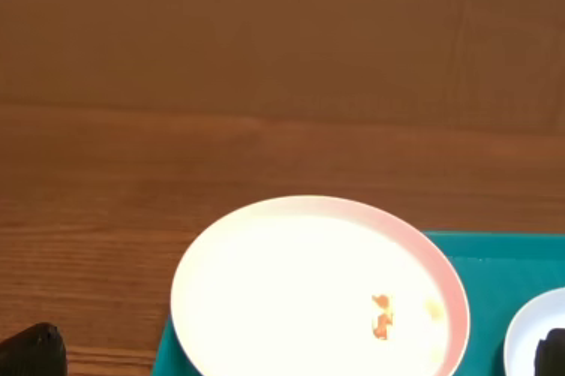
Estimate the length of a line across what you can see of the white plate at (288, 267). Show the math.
Actual size ≈ 18.2 cm
Edges: (173, 311), (468, 311)
Size in pixels = 468 − 173 = 295 px
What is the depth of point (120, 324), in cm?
31.5
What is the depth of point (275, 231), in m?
0.368
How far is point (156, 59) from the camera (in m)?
0.589
